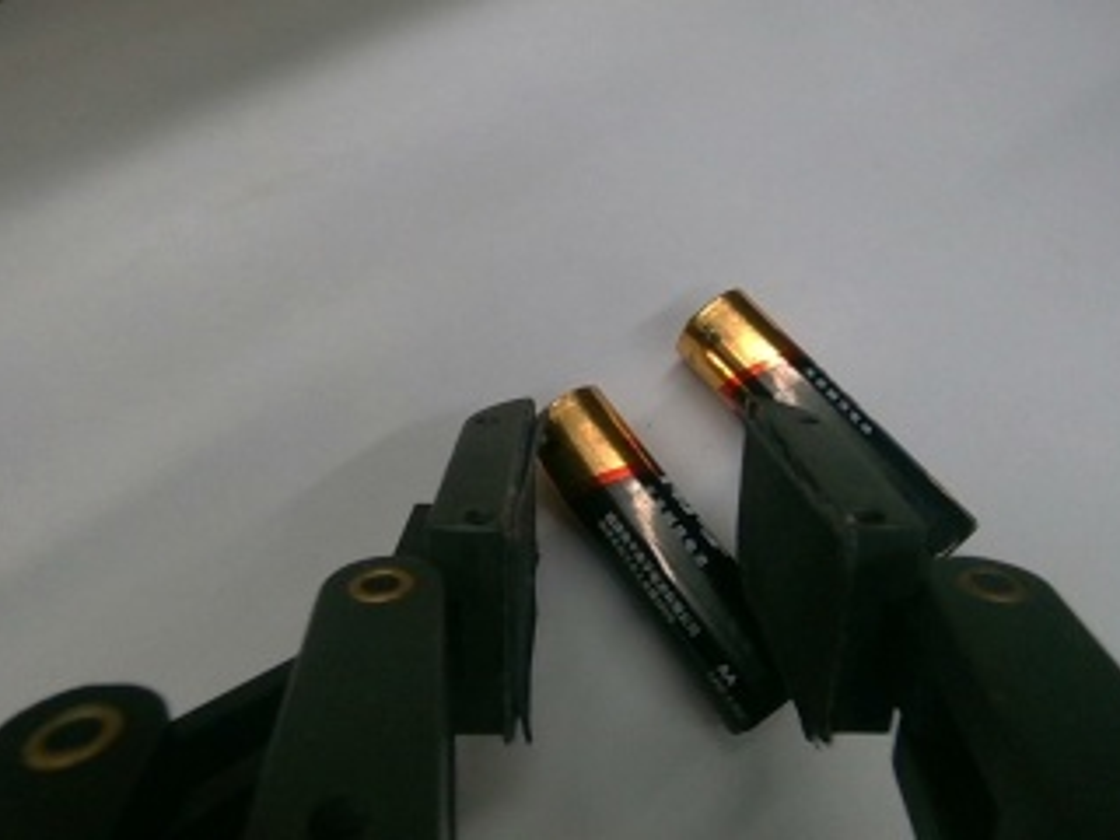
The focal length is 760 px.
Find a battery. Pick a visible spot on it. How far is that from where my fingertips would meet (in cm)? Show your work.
Where the fingertips would meet: pixel (633, 463), depth ≈ 11.2 cm
Battery: pixel (673, 565), depth ≈ 9.9 cm
Forward = object depth − fingertip depth = 9.9 − 11.2 = -1.3 cm
Right of the fingertips ≈ 0.4 cm
Down from the fingertips ≈ 1.3 cm
Distance = √(forward² + right² + down²) = √((-1.3)² + 0.4² + 1.3²) = 1.9 cm
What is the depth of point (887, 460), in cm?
9.7
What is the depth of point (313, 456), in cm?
11.2
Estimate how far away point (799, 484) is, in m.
0.077
